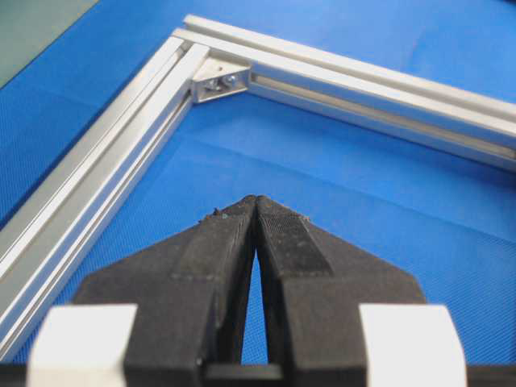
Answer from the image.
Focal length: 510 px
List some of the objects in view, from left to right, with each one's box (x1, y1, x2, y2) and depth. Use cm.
1. metal corner bracket: [0, 15, 516, 362]; 23.4 cm
2. silver aluminum rail: [0, 38, 209, 361]; 23.4 cm
3. silver aluminum rail: [173, 15, 516, 171]; 29.2 cm

